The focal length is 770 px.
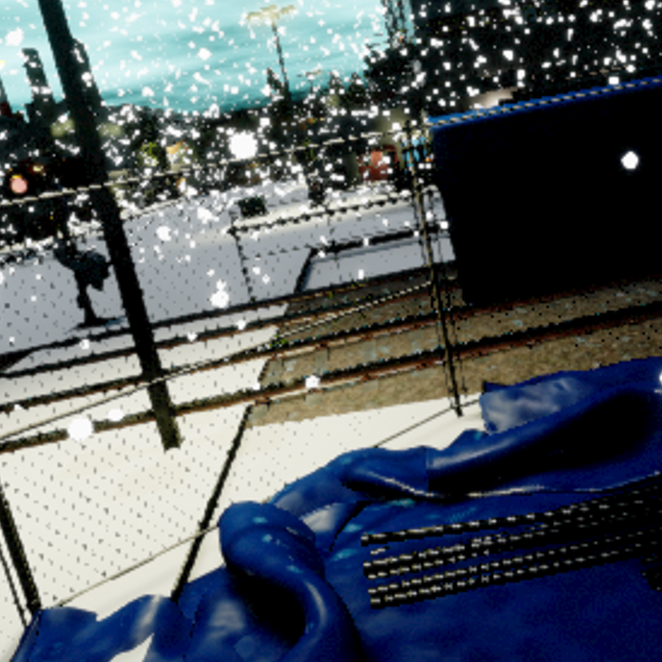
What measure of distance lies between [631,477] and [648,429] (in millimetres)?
798

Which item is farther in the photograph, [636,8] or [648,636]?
[636,8]

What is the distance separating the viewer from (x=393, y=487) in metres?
6.62

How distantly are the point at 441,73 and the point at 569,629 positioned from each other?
4666 cm

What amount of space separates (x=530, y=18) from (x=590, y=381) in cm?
4471

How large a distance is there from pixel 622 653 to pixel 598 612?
16.1 inches

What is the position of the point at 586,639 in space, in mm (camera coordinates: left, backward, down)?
(-1525, -4455, 1819)

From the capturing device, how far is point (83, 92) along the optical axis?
8245mm

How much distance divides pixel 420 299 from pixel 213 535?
304 inches

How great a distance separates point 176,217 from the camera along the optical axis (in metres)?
64.8

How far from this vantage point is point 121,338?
647 inches

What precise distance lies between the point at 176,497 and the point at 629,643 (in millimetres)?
4629

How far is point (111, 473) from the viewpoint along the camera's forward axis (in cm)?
877

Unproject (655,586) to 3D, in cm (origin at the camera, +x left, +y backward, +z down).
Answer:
(-208, -472, 162)

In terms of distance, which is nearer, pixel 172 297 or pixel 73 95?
pixel 73 95

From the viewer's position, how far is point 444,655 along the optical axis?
464 cm

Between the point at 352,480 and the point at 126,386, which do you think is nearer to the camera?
the point at 352,480

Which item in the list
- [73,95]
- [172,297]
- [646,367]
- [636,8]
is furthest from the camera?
[636,8]

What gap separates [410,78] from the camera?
55.6m

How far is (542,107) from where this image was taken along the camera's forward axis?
24.6 ft

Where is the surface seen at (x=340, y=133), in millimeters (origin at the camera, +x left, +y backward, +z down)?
(-963, -56130, -14465)

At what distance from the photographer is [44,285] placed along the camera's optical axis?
32823mm

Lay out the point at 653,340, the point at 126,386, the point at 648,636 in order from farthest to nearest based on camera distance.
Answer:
1. the point at 126,386
2. the point at 653,340
3. the point at 648,636
